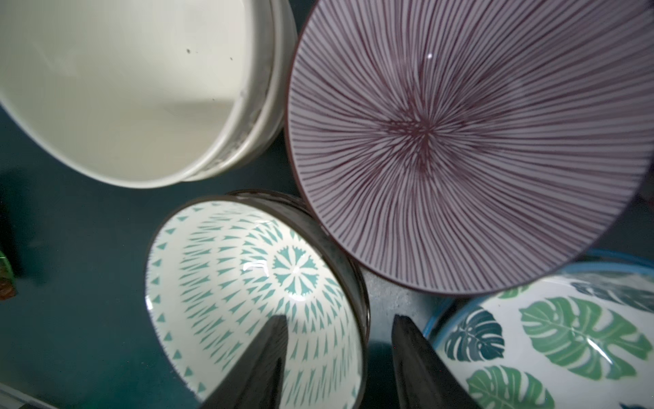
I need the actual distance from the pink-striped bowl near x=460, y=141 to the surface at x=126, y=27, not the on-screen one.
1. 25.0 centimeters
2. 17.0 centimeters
2.
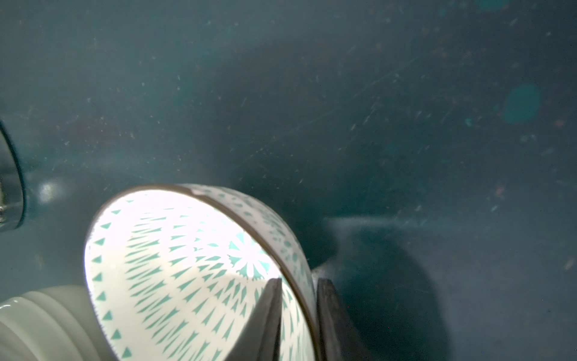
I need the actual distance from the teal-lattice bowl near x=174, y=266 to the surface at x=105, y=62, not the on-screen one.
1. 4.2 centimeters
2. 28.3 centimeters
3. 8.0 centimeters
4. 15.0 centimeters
4.
